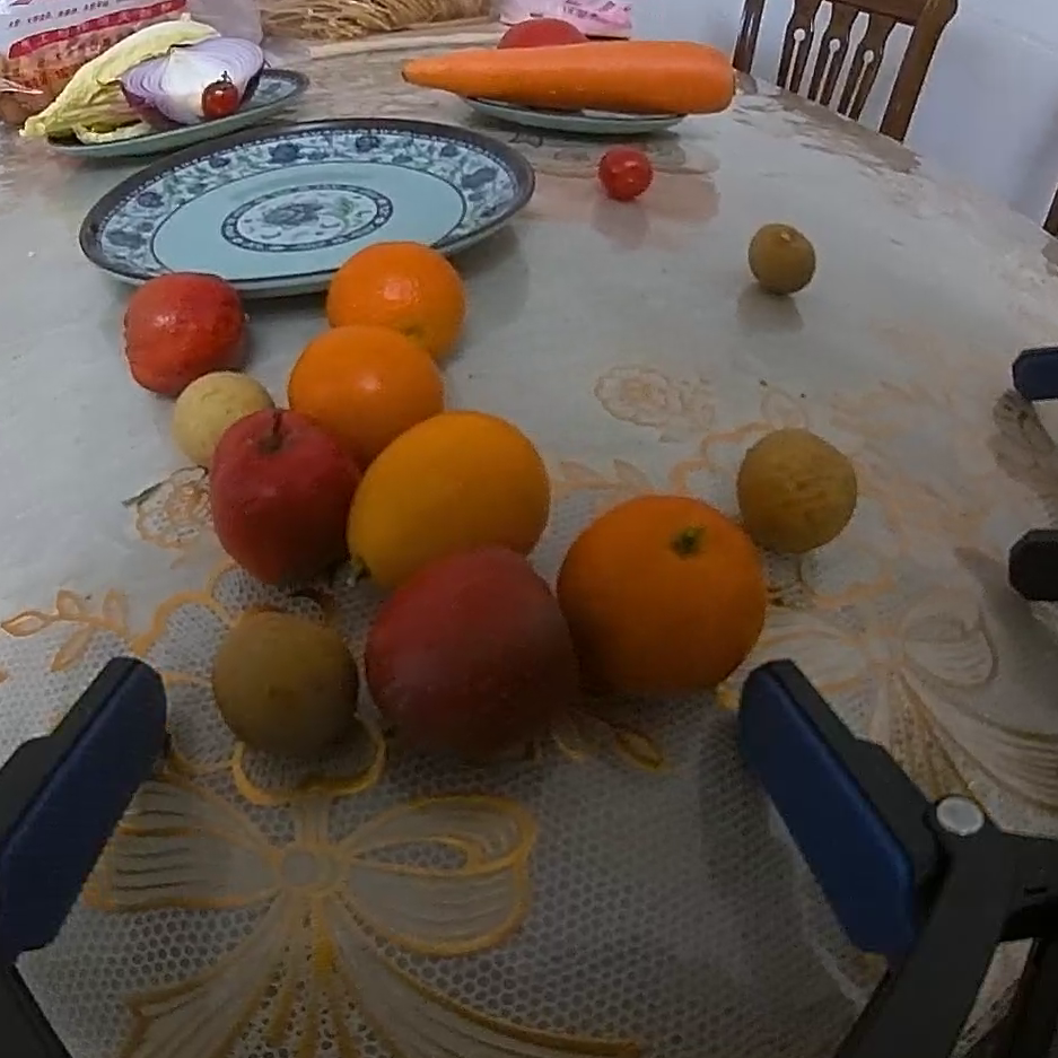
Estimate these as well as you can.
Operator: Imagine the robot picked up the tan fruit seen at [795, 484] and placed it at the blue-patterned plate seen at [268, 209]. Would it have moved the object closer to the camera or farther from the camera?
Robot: farther
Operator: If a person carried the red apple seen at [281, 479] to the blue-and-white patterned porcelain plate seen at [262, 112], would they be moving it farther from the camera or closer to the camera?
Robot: farther
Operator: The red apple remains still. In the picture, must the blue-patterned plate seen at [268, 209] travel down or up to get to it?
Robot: down
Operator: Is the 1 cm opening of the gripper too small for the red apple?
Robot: yes
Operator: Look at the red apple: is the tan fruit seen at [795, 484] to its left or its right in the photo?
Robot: right
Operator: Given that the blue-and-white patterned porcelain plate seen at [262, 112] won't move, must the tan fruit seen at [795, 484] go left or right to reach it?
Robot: left
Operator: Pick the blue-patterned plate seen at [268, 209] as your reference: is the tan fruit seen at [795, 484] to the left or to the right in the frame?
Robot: right
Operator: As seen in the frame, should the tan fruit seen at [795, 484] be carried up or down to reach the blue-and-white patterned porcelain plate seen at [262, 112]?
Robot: up
